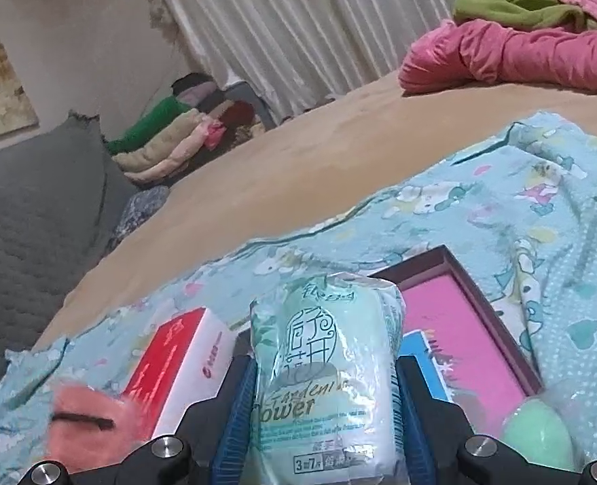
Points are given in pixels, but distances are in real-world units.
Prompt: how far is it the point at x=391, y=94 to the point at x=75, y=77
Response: 2159 millimeters

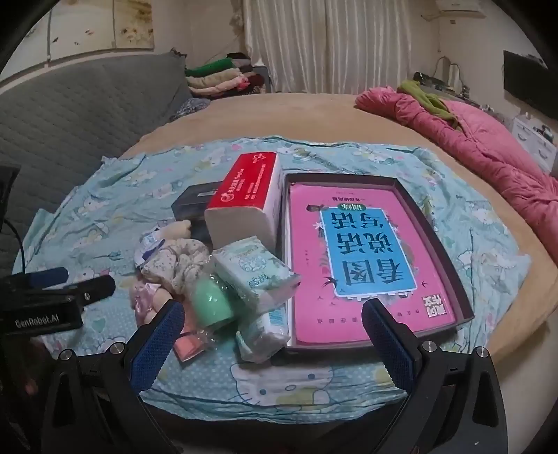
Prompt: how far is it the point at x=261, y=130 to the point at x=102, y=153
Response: 686 millimeters

